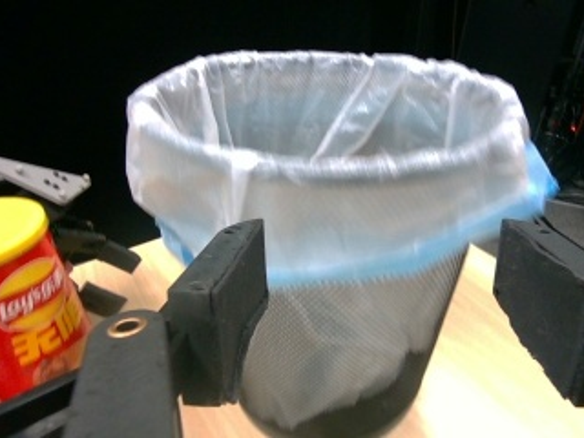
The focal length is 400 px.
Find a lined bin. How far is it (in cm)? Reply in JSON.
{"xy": [325, 238], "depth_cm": 17.7}
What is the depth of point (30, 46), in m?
0.89
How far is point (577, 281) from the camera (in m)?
0.07
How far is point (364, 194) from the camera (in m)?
0.17
